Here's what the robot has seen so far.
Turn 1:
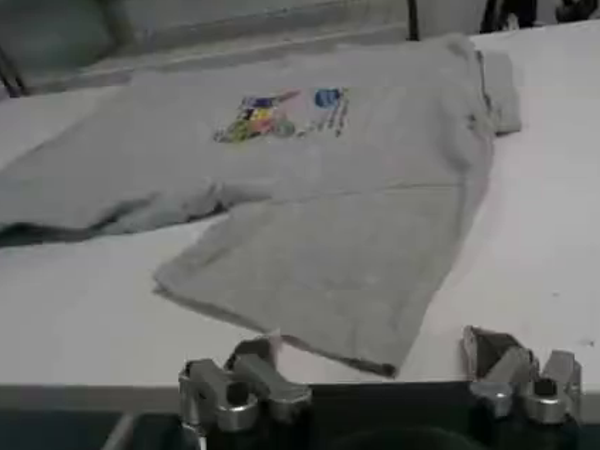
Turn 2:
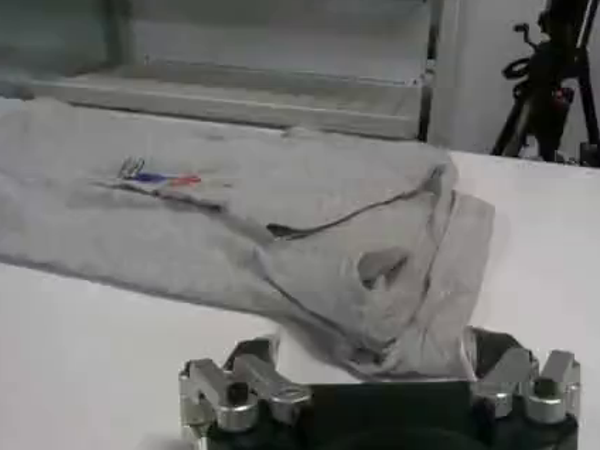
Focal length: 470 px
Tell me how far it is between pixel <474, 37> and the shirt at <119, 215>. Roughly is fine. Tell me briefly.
roughly 1.17 m
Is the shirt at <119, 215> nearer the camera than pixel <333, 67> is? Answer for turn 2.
yes
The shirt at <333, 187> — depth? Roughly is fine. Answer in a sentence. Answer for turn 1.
It's about 0.39 m away.
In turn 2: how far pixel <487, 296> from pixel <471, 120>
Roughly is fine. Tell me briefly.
~1.14 m
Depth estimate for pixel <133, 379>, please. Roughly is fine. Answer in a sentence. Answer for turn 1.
The camera is 0.27 m from pixel <133, 379>.
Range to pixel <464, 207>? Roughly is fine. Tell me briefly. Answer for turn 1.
Estimated at 0.32 m.
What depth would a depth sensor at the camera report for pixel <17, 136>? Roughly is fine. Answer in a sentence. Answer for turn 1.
That's 0.72 m.
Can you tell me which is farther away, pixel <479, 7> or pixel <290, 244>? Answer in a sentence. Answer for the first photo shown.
Pixel <479, 7> is further.
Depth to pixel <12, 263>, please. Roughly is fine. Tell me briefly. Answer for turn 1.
Somewhere near 0.41 m.
